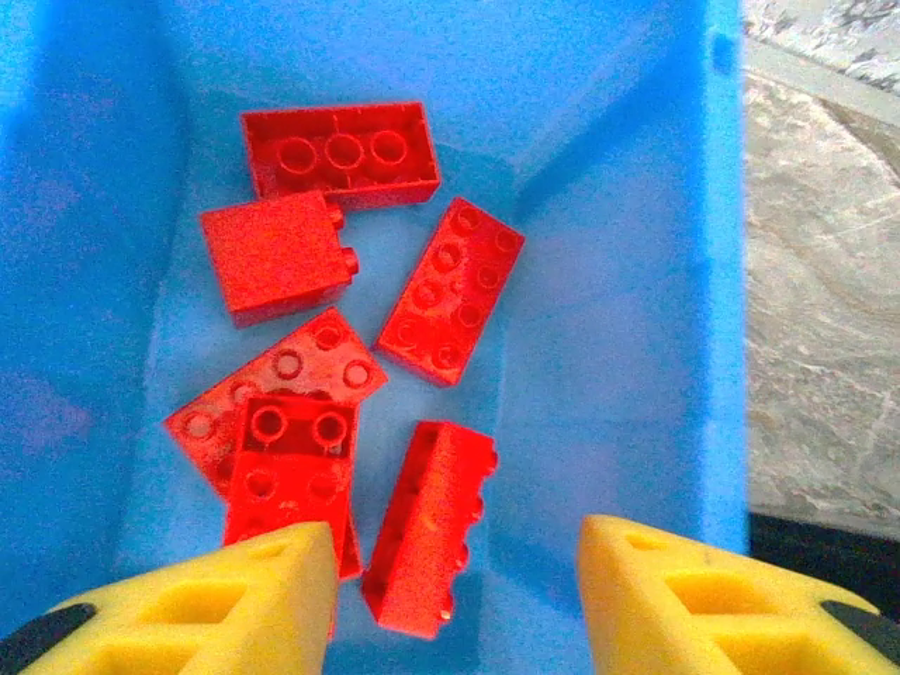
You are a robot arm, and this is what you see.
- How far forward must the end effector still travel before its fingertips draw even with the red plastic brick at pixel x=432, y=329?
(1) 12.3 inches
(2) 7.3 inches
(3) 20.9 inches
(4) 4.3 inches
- (4)
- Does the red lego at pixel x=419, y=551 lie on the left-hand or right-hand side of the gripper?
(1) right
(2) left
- (2)
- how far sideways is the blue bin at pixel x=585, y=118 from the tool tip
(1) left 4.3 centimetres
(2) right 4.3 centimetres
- (2)
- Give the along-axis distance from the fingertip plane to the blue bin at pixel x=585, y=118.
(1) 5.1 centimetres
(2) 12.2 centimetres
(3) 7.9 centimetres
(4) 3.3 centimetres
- (2)
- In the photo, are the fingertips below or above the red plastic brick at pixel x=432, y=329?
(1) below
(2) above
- (1)
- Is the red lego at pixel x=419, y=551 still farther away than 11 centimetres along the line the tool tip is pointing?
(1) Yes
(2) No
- (2)
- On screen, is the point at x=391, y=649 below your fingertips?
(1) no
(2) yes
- (2)
